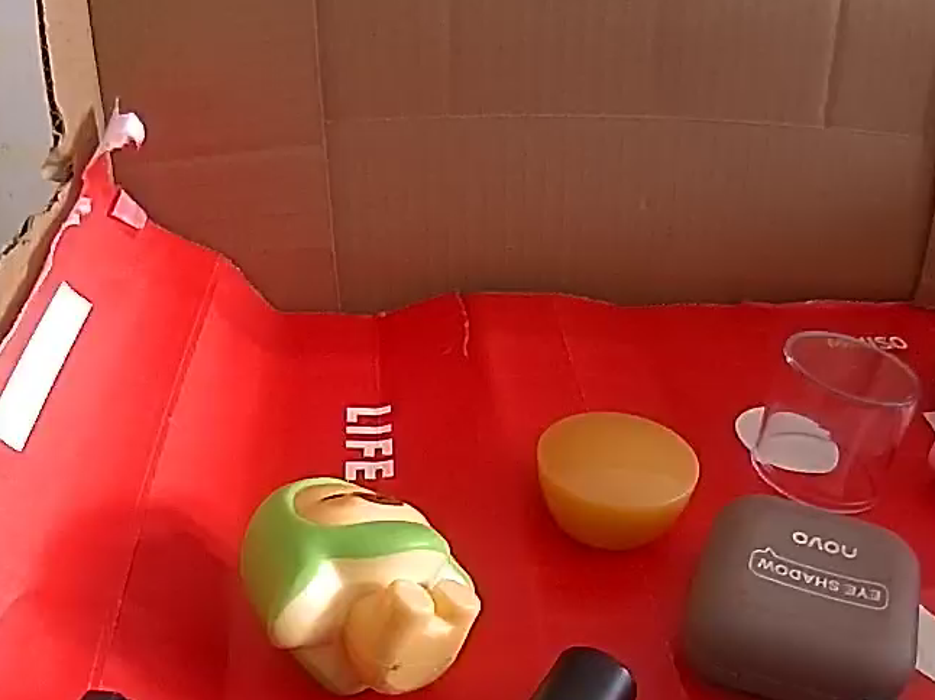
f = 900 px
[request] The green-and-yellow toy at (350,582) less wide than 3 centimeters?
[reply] No
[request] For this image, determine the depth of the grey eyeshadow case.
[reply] Roughly 16.4 centimeters
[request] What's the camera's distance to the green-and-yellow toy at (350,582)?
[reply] Roughly 15.3 centimeters
